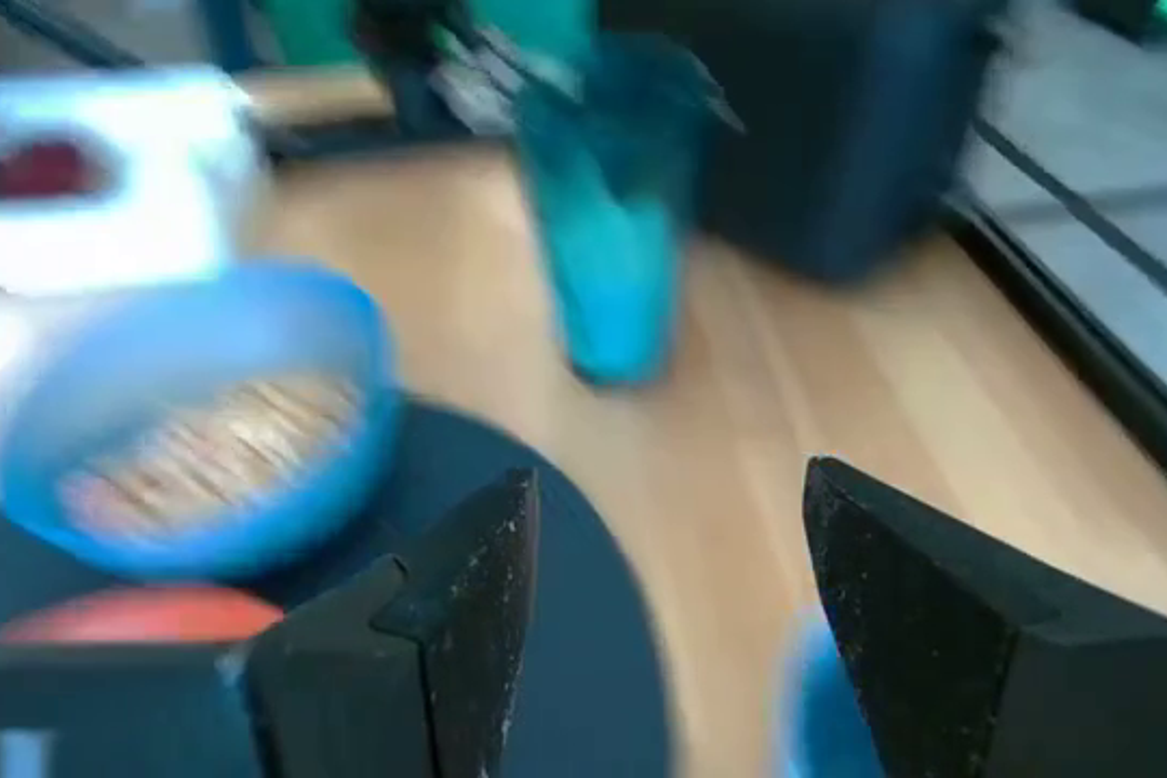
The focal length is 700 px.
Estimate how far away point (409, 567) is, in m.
0.072
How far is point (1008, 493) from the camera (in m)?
0.325
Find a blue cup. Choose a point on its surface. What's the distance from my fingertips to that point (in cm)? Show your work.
Where the fingertips would meet: at (659, 503), depth ≈ 10.9 cm
Blue cup: at (606, 141), depth ≈ 27.4 cm
Ahead = object depth − fingertip depth = 27.4 − 10.9 = 16.5 cm
Right of the fingertips ≈ -0.5 cm
Down from the fingertips ≈ -11.3 cm
Straight-line distance = √(ahead² + right² + down²) = √(16.5² + (-0.5)² + (-11.3)²) = 20.0 cm
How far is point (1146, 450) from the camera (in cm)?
33.5
